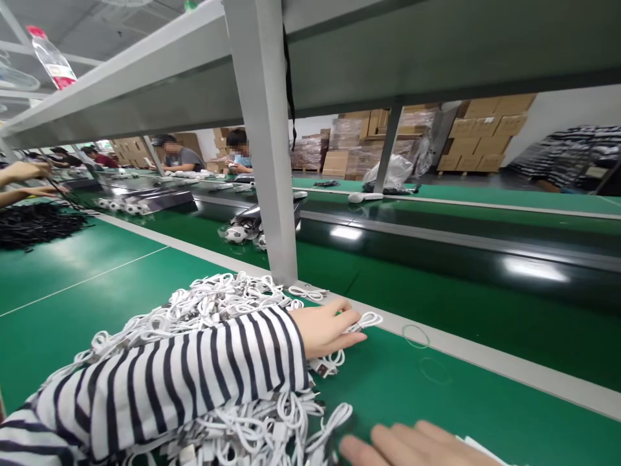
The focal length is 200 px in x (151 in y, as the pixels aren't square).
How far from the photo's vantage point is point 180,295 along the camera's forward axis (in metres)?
0.303

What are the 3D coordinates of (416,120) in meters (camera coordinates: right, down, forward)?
(2.111, -3.017, 4.355)

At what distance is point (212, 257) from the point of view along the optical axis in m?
0.504

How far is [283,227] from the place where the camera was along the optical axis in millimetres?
309

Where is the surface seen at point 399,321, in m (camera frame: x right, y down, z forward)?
(0.141, 0.187, 0.342)

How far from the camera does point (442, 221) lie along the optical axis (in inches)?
34.85

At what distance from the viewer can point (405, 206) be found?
1.060 metres

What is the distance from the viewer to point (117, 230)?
699mm

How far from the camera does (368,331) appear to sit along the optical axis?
0.322m

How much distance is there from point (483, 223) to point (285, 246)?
803 millimetres

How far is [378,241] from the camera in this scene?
3.562 ft

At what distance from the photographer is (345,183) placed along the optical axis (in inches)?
52.09

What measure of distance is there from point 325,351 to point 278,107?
1.204ft

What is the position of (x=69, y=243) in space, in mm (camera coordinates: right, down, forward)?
(-881, 52, 653)
